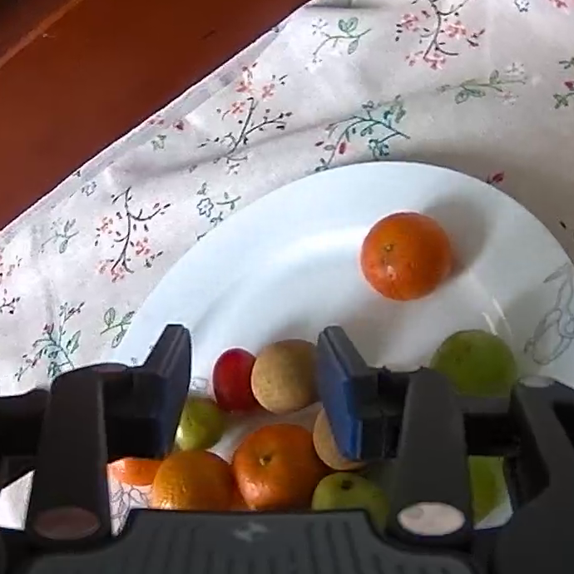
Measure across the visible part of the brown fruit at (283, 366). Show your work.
Real size ≈ 2.6 cm
Endpoints: (283, 340), (284, 413)
Size in the image = √((284 - 283)² + (413 - 340)²) = 73 px
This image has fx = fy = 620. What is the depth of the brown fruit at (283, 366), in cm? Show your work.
Distance = focal length · real size / size in the image = 620 · 2.6 / 73 = 22.1 cm
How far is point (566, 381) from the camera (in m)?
0.17
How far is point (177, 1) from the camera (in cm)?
33.4
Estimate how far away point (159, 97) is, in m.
0.37
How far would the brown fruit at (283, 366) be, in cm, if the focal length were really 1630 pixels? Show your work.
Distance = focal length · real size / size in the image = 1630 · 2.6 / 73 = 58.1 cm
